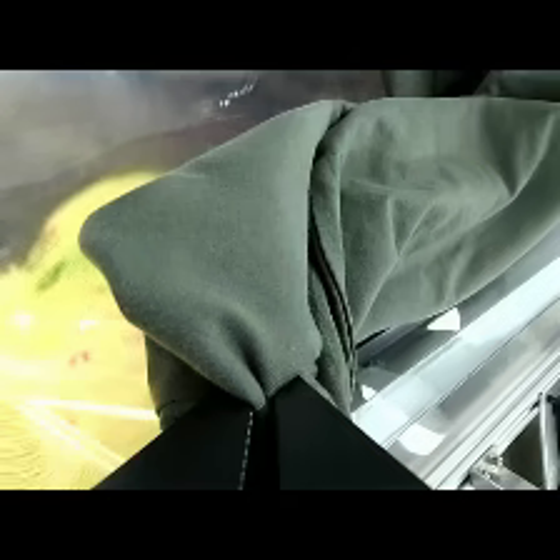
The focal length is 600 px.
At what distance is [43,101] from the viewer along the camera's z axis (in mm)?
239

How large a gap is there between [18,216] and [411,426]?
0.975 feet

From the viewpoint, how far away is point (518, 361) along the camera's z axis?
0.521 m

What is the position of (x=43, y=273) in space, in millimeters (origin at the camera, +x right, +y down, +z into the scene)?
(-90, -7, 248)

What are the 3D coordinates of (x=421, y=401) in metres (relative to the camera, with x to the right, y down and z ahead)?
(0.113, 0.079, 0.423)

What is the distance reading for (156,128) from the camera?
0.275m

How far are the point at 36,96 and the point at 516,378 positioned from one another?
44.8cm

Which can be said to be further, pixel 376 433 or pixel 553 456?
pixel 553 456

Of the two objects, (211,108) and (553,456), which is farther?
(553,456)

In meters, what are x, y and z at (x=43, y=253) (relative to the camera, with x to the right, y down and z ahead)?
(-0.089, -0.015, 0.247)

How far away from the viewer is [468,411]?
472 millimetres

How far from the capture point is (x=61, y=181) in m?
0.248

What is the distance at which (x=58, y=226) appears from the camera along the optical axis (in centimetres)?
25.0

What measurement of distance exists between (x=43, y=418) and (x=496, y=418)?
37.4 cm

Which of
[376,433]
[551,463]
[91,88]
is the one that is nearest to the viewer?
[91,88]

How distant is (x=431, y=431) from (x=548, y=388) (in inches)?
6.20

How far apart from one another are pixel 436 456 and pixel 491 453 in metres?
0.051

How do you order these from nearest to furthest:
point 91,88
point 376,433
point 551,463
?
point 91,88 < point 376,433 < point 551,463

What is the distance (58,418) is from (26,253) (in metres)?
0.072

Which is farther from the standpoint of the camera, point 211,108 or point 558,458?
point 558,458

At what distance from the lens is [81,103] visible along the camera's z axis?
250mm

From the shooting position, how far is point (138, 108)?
0.268 m

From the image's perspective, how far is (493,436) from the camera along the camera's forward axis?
47.7cm
